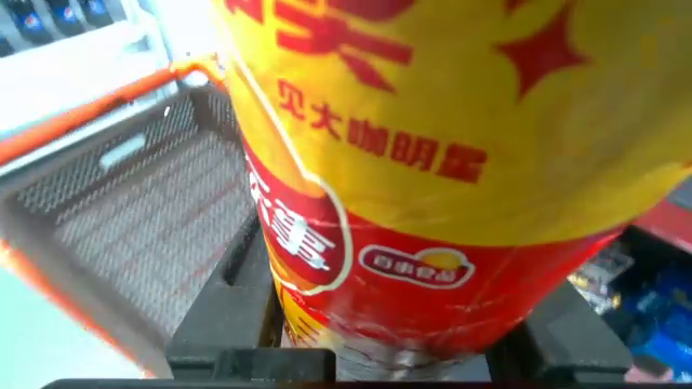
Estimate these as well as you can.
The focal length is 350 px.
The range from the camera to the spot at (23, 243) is 406 mm.
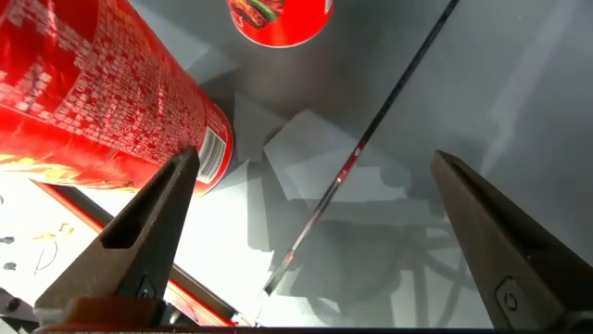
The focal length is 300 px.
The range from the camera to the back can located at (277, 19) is 175 mm.
